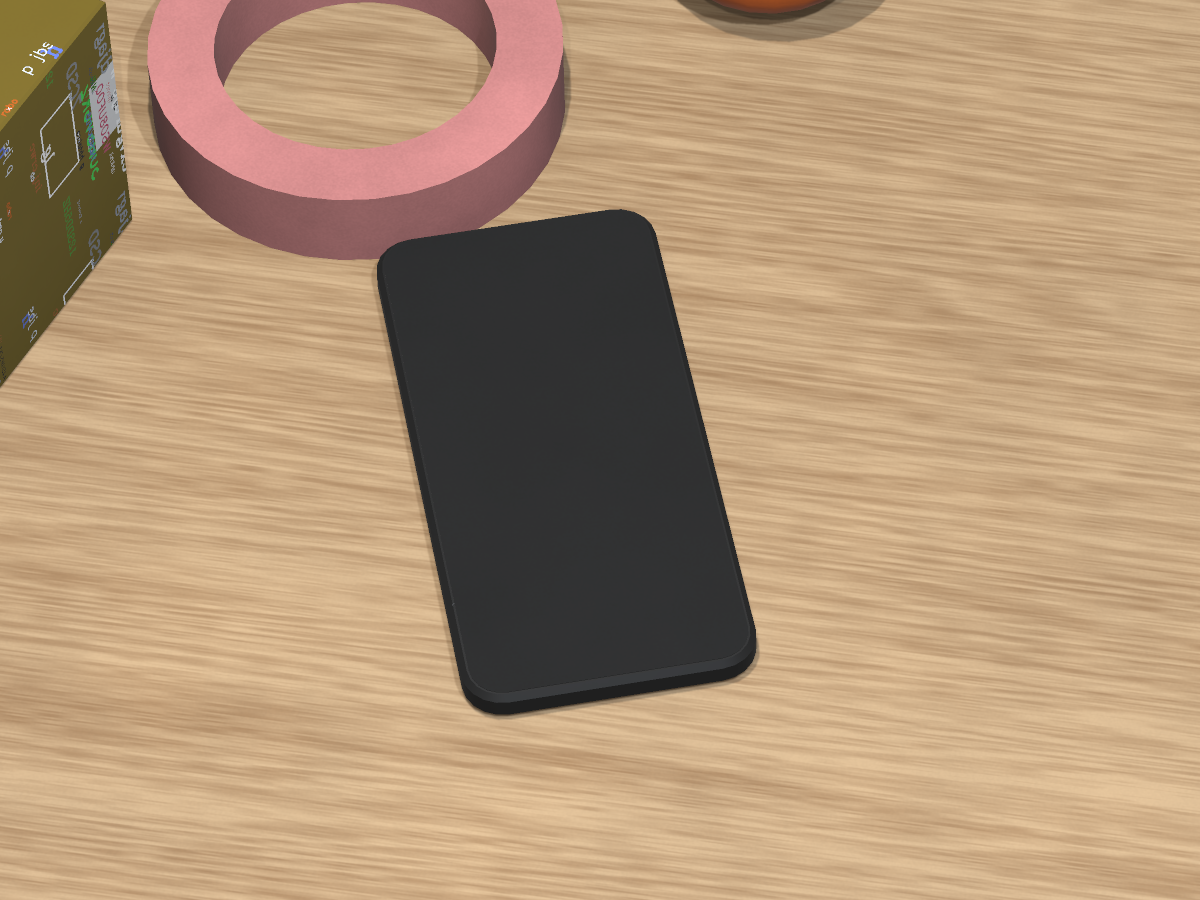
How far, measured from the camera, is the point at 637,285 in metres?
1.475

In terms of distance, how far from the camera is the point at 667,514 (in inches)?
56.18

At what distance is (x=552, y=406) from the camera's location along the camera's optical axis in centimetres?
145.0

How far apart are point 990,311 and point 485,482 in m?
0.146

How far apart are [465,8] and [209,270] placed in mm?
108

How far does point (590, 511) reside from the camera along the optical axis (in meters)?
1.428

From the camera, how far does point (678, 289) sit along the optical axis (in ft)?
4.872

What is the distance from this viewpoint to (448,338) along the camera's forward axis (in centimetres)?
146.5

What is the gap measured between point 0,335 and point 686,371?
0.178 meters

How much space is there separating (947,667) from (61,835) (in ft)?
0.735

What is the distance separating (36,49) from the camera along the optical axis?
142.6cm

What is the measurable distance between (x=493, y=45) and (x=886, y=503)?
182 millimetres

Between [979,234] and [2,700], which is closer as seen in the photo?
[2,700]

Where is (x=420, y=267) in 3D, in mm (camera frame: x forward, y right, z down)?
(1480, -47, -48)

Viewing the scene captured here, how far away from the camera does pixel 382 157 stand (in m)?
1.484

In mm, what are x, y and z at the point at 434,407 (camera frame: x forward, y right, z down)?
(1450, -43, -11)

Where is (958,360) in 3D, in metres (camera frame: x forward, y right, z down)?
(1.468, 0.093, -0.023)

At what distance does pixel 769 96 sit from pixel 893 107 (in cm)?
3.4

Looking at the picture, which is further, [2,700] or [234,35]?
[234,35]

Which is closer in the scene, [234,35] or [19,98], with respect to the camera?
[19,98]

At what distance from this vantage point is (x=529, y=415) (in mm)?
1448
